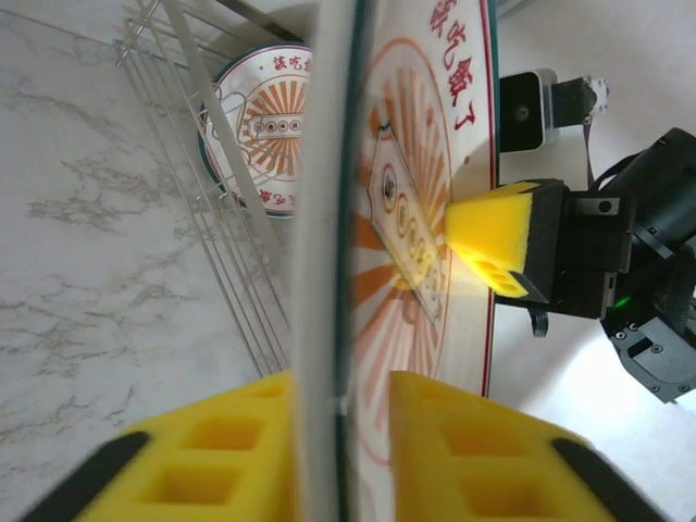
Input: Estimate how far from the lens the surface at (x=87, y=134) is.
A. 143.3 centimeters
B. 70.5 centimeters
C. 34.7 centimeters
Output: C
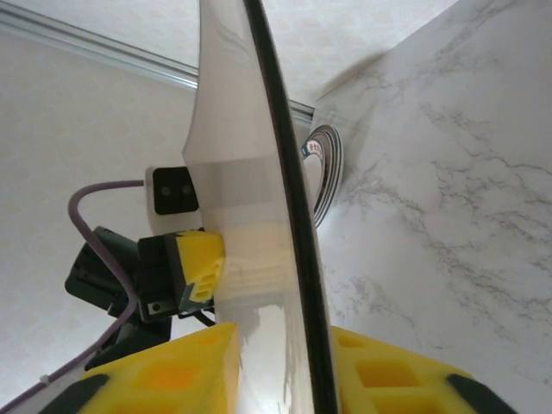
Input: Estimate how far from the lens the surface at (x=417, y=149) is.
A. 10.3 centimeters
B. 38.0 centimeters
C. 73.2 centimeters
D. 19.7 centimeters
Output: B
